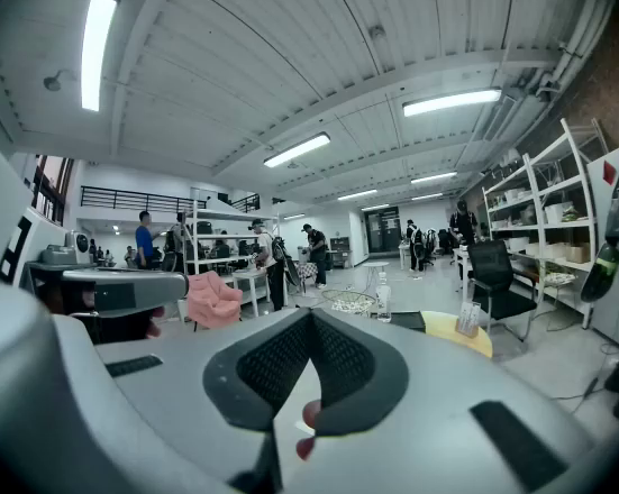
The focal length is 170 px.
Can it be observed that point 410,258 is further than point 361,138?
Yes

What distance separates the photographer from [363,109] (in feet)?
5.996

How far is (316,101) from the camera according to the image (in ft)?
5.487

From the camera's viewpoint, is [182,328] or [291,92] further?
[182,328]

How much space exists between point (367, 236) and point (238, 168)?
4.878 m

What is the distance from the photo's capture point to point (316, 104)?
1.681m

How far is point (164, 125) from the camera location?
5.218 ft

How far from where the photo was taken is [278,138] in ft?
7.114

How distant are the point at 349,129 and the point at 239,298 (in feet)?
10.172

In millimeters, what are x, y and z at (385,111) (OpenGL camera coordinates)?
(1116, 1919, -1847)

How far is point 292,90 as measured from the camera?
1467mm

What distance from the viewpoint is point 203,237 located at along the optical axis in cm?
253.7

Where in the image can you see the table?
(462,334)

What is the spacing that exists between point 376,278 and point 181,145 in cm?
521.6

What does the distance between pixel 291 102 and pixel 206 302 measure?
270.5cm

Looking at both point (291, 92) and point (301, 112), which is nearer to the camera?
point (291, 92)

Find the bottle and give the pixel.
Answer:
[383, 301]

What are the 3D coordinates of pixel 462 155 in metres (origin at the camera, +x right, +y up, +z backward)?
(3.651, 2.049, -2.804)

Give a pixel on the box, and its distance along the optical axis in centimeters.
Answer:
(409, 322), 66.9 centimeters

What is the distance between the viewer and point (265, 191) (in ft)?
14.782
